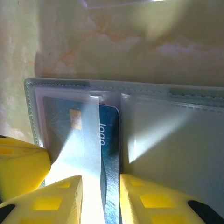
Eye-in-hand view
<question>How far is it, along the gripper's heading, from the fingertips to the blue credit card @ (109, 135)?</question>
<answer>9 millimeters</answer>
